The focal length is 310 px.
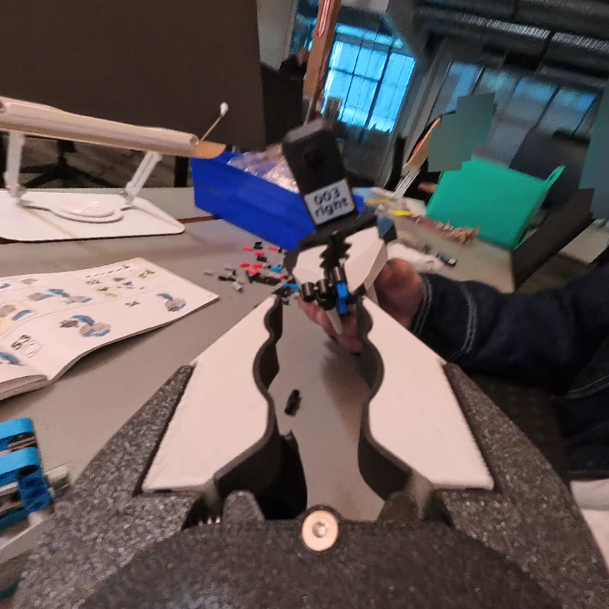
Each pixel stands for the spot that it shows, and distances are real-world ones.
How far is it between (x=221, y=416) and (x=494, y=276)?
0.930 metres

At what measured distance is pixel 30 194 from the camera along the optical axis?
0.488 m

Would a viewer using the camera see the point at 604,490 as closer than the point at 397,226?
Yes

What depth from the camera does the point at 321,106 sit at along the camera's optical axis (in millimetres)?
4340

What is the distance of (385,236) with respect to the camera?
21.3 centimetres

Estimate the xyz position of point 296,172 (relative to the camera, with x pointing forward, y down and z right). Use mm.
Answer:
(275, -110, -4)

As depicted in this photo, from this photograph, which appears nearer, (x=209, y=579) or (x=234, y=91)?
(x=209, y=579)

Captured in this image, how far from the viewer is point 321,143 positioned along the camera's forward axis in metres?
0.261

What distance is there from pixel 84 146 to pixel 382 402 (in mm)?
3723

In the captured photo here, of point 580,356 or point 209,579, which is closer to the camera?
point 209,579

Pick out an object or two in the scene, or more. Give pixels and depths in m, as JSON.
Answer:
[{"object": "open instruction booklet", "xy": [73, 319], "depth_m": 0.276}, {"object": "green bin", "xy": [487, 202], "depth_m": 1.232}, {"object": "blue bin", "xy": [242, 194], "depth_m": 0.580}]

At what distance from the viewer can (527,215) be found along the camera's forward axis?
1.175 metres

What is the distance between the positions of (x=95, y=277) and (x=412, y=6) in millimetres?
6972

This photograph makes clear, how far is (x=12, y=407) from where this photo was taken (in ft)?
0.687

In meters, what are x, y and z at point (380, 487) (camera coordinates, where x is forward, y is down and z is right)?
(0.071, 0.045, 0.019)

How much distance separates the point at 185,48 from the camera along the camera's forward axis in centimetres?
43.9

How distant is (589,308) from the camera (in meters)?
0.320

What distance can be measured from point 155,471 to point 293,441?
179 mm
